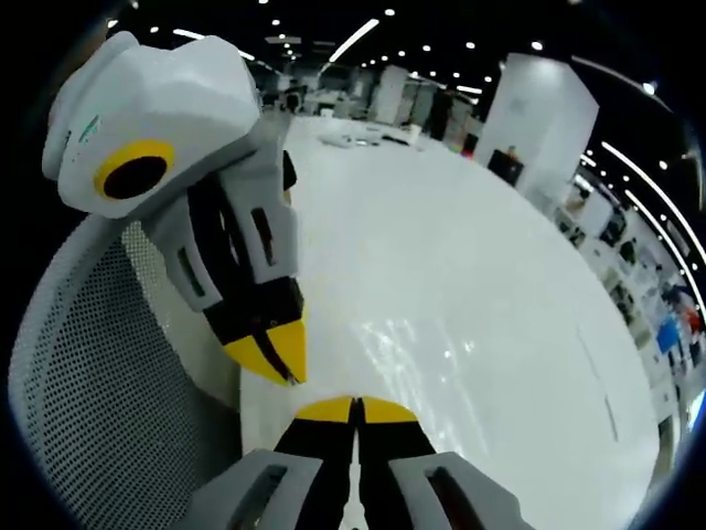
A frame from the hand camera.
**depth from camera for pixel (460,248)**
Roughly 37.3 centimeters from the viewpoint.

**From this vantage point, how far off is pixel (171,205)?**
8.0 centimeters or so.

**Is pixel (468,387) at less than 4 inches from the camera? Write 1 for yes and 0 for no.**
0

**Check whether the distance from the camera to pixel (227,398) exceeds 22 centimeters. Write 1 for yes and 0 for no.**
0

